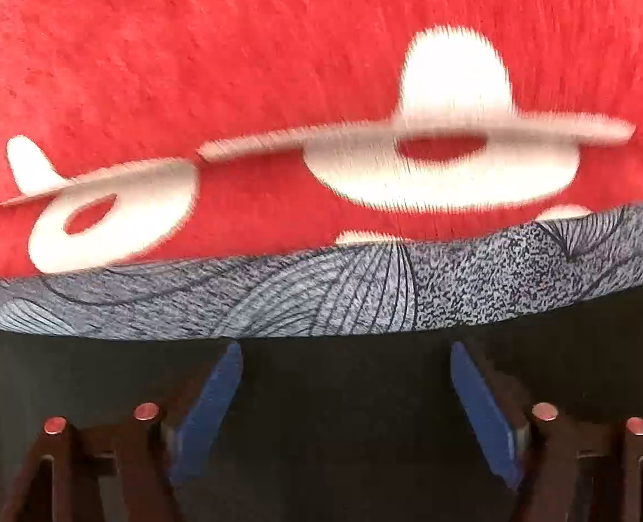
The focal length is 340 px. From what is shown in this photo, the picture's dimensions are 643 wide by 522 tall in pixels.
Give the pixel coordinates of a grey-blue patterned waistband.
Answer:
(343,290)

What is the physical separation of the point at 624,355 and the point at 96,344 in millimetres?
268

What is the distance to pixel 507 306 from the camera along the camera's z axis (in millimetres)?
128

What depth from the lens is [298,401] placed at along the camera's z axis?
131 millimetres

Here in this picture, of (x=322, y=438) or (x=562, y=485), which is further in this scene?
(x=322, y=438)

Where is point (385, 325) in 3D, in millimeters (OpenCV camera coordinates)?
(26, 27, 138)

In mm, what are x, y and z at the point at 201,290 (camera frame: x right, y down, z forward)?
(-53, 13, 146)

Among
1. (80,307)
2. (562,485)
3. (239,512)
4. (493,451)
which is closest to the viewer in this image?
(562,485)

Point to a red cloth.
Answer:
(232, 39)

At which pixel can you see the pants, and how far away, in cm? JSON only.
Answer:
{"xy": [64, 384], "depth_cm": 14.6}

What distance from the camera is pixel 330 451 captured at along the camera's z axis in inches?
4.77

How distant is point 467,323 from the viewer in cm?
13.3

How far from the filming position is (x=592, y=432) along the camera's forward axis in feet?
0.200

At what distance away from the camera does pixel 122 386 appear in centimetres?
14.1

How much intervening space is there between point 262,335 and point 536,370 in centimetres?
11.7

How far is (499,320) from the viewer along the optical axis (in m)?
0.131

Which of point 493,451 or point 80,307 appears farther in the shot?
point 80,307

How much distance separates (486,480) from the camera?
0.348ft
